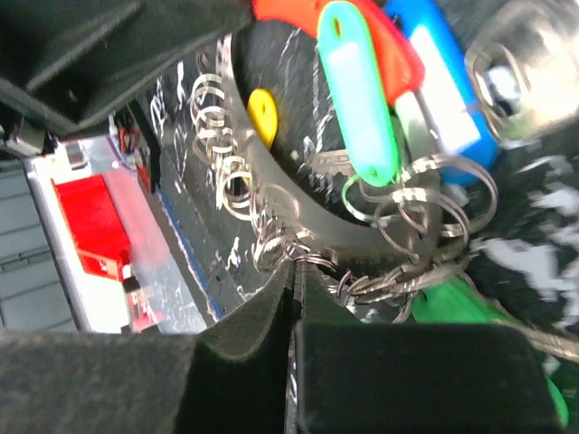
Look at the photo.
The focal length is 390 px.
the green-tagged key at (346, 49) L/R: Right.
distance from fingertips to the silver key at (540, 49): 10 centimeters.
